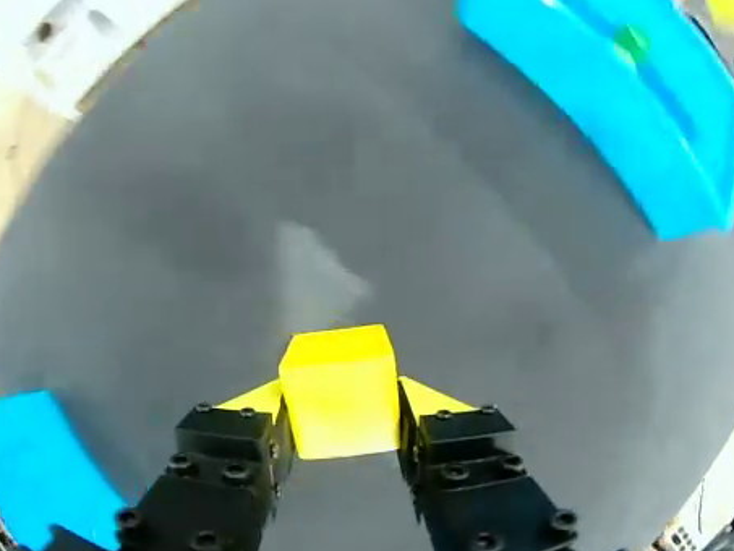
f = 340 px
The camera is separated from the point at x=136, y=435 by 18.4 centimeters.
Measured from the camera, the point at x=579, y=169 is 19.1 centimeters away.
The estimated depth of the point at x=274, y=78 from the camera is 19.3 centimeters.
